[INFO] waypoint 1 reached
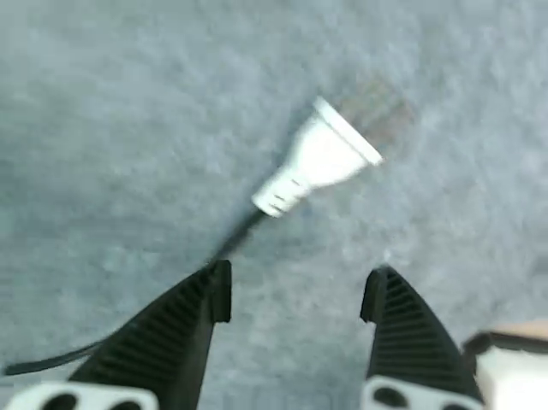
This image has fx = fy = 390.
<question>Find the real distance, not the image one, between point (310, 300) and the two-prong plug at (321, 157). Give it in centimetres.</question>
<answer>Roughly 6.9cm</answer>
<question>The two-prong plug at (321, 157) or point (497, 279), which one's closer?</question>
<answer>The two-prong plug at (321, 157)</answer>
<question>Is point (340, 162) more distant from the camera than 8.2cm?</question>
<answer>Yes</answer>
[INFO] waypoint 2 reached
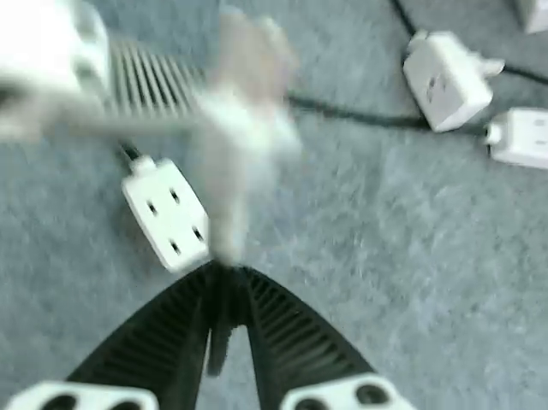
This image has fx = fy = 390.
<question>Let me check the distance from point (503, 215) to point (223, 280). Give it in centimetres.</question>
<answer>Roughly 20.8cm</answer>
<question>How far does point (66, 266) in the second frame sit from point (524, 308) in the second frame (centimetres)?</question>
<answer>Roughly 26.5cm</answer>
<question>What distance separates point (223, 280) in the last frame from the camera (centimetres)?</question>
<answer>Roughly 12.1cm</answer>
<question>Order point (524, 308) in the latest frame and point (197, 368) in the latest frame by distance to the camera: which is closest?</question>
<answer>Point (197, 368) in the latest frame</answer>
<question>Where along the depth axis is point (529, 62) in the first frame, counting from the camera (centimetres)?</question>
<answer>Roughly 11.0cm</answer>
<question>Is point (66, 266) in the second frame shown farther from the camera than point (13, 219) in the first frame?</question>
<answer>Yes</answer>
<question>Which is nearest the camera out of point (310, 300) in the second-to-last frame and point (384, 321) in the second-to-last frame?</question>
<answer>Point (384, 321) in the second-to-last frame</answer>
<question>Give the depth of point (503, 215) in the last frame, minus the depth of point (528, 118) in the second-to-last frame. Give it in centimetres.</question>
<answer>13.0cm</answer>
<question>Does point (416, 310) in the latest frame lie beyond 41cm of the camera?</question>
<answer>No</answer>
